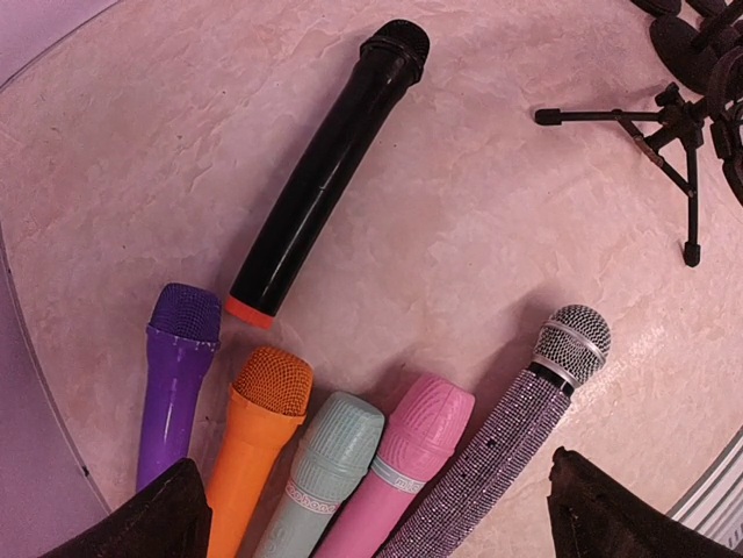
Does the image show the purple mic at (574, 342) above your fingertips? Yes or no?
yes
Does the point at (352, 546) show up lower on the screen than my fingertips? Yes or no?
yes
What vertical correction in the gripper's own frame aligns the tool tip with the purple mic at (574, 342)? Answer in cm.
down: 4.8 centimetres
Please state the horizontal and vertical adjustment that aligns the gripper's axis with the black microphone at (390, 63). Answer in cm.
right: 1.2 centimetres; up: 10.8 centimetres
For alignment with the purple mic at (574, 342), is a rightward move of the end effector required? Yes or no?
yes
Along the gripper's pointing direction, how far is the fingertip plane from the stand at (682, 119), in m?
0.211 metres
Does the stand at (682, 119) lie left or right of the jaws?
right
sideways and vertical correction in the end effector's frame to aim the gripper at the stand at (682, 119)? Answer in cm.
right: 24.5 centimetres; up: 9.4 centimetres
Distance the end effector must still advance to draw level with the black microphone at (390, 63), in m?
0.231 metres
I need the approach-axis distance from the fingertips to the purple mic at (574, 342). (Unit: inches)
4.9 inches
